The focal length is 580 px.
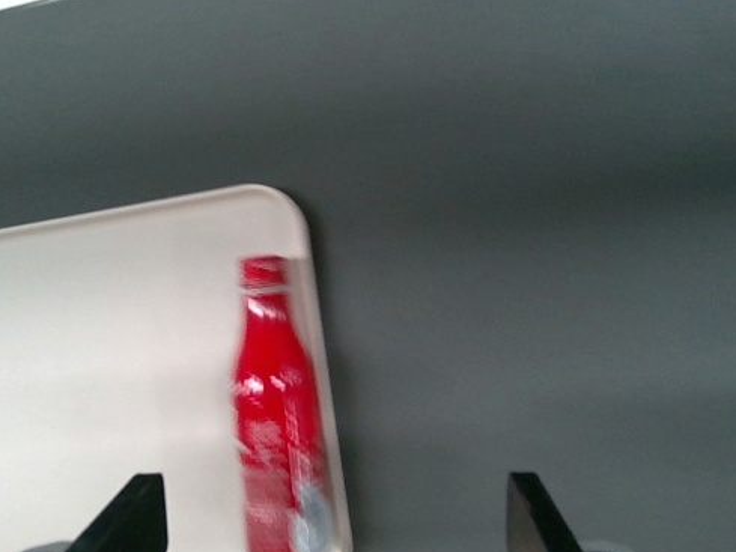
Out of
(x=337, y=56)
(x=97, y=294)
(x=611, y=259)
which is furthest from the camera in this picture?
(x=97, y=294)

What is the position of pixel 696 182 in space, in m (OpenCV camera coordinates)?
(0.194, -0.055, 0.342)

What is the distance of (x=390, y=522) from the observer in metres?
0.374

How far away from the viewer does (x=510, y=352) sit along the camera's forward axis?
1.180 feet

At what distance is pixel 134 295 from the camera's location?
15.85 inches

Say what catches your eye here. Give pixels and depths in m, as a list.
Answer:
- tray [45,405]: 0.415 m
- coke bottle [280,436]: 0.345 m

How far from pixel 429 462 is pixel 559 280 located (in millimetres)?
141

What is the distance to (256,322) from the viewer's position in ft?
1.159

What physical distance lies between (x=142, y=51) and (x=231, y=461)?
11.37 inches

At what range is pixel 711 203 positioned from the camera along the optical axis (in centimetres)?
34.0

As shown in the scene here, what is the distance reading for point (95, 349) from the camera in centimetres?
40.8

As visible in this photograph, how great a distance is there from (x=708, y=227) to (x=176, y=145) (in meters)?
0.342

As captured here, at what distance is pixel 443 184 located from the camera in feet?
1.204

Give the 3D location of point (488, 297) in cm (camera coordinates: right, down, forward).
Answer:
(7.5, 1.3, 36.2)

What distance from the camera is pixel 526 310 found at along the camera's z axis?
358mm

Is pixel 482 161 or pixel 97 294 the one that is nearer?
pixel 482 161

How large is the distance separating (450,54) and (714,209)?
18.4cm
